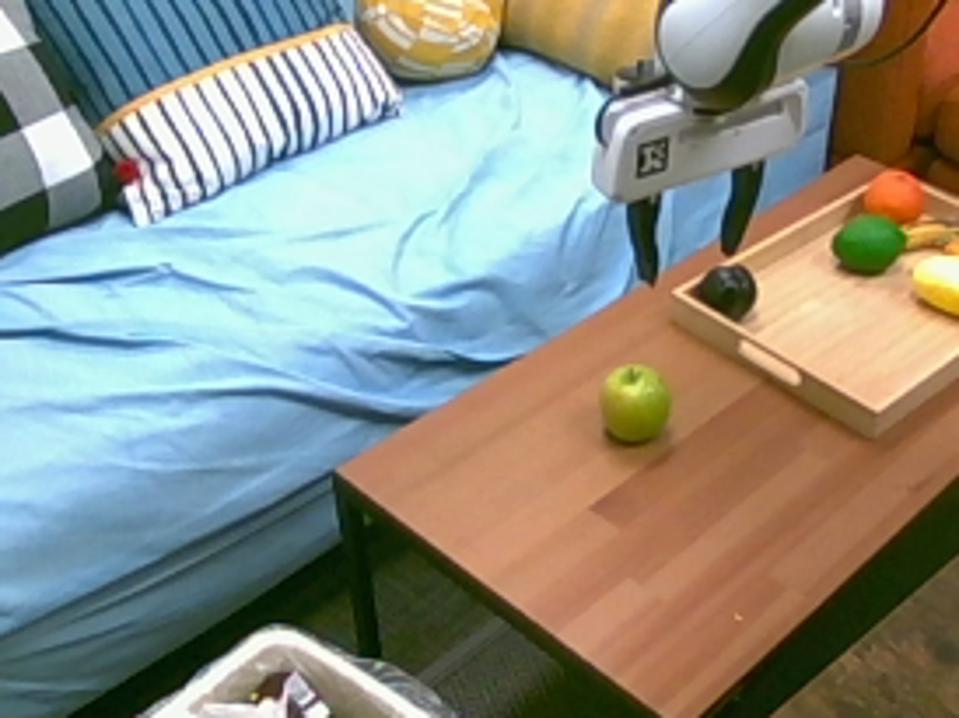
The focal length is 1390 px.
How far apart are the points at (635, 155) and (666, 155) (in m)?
0.033
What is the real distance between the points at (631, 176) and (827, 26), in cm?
21.0
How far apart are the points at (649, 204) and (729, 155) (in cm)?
8.1
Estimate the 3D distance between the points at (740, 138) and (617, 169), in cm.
12.4
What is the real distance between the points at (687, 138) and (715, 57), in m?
0.192
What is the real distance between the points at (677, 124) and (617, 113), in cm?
5.3
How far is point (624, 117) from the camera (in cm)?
107.7
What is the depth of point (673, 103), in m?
1.093
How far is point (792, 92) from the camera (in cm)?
115.5
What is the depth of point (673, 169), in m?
1.123
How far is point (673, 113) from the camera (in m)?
1.093
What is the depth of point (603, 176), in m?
1.102
